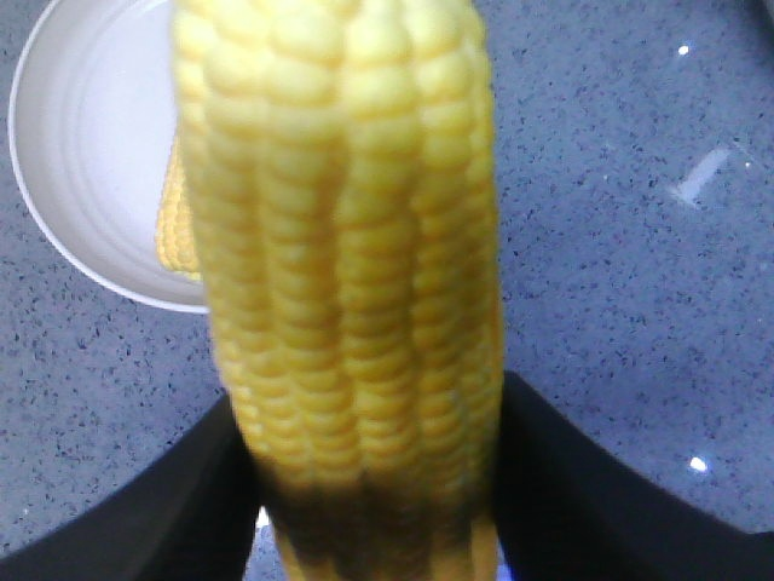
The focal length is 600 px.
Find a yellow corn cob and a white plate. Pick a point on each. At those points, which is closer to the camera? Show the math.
Yellow corn cob: pixel (336, 115), depth ≈ 6.6 cm
White plate: pixel (92, 103), depth ≈ 28.8 cm
Comparison: 6.6 < 28.8
Closer: yellow corn cob
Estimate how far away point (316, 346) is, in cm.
7.9
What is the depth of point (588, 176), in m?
0.280
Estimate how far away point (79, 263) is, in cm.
25.5
